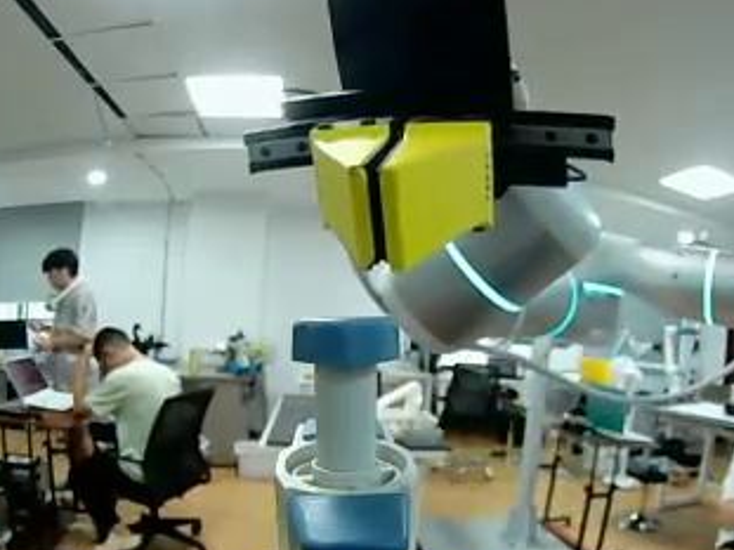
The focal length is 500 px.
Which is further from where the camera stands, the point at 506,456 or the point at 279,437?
the point at 506,456

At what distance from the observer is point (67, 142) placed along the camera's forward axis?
3503 mm

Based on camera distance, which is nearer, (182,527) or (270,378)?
(182,527)

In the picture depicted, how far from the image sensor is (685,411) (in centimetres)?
288.1

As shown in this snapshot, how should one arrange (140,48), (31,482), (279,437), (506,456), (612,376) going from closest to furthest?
(279,437)
(31,482)
(140,48)
(612,376)
(506,456)

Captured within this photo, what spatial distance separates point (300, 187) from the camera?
5007 mm

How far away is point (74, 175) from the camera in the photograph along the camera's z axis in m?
4.128

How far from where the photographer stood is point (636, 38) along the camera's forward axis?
77.73 inches

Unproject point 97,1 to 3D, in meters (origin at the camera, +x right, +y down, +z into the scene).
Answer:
(-1.166, -1.326, 1.807)

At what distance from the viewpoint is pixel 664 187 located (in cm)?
404.4

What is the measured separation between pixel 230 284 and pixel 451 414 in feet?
8.482

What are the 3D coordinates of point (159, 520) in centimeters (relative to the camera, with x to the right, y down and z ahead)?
(-104.7, 119.5, 213.4)

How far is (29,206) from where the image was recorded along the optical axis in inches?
195.14

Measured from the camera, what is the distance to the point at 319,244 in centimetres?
544.8

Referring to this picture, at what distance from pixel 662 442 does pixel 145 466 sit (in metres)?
3.334

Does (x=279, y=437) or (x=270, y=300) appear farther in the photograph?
(x=270, y=300)

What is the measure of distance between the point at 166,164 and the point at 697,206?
5.062 m

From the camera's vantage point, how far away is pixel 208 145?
3.715 metres

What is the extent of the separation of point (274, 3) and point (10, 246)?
4.781 metres

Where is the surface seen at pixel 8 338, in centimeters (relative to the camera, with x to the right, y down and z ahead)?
(-390.9, 50.3, 445.1)

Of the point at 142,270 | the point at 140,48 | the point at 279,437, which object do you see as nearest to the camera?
the point at 279,437

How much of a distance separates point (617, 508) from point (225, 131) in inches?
162.97

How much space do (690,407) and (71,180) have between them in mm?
5754
